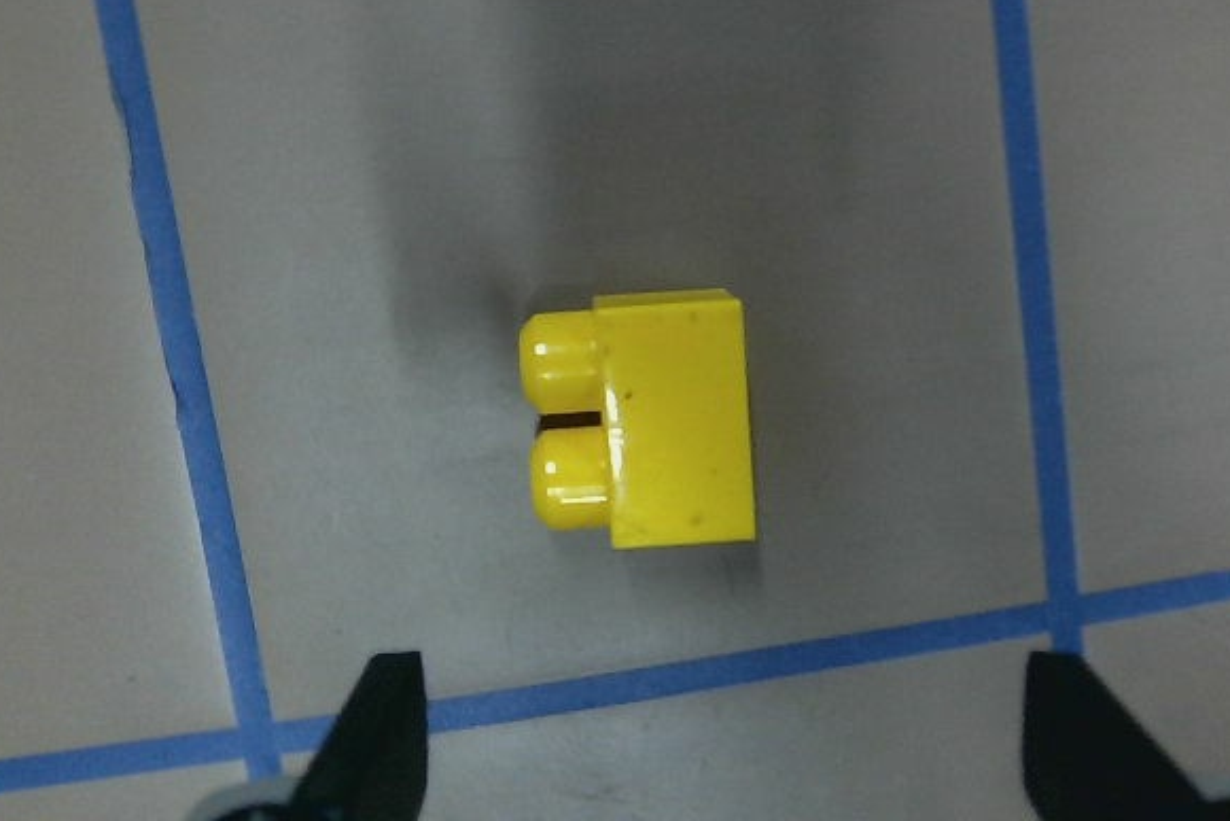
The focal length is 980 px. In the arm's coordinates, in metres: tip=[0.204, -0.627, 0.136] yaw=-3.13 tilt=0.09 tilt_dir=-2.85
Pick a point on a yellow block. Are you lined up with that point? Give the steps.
Yellow block: pixel (660, 472)
Where the gripper would land: (674, 510)
Error right in the picture: about -0.003 m
Error up in the picture: about 0.010 m
Picture right, in the arm's axes = (cos(yaw), sin(yaw)) = (cos(-3.13), sin(-3.13)) = (-1.000, -0.012)
Picture up, in the arm's axes = (-sin(yaw), cos(yaw)) = (0.012, -1.000)
Move = error right * picture right + error up * picture up = -0.003 * (-1.000, -0.012) + 0.010 * (0.012, -1.000) = (0.003, -0.010) m
New position = tip + move = (0.204, -0.627) + (0.003, -0.010) = (0.207, -0.637) m
Length of the move = sqrt(0.003^2 + (-0.010)^2) = 0.010 m
Lined up (within 0.02 m)? 0.010 < 0.02, so yes
